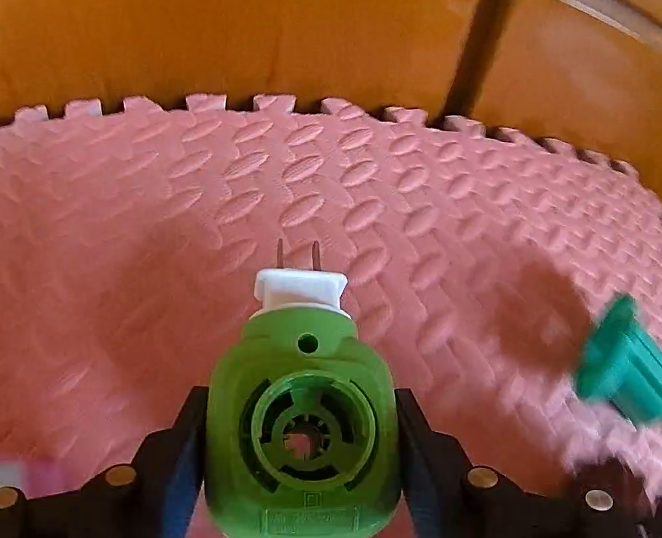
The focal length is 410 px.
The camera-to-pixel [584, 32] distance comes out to 0.21 metres.
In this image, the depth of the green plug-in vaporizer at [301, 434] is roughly 0.10 metres.
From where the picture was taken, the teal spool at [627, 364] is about 0.15 metres away.
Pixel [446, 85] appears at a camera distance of 0.26 metres.
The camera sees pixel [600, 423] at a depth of 0.16 metres.
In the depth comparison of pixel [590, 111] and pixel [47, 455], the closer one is pixel [47, 455].
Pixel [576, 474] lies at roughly 0.15 metres from the camera.
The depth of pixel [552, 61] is 0.23 metres.
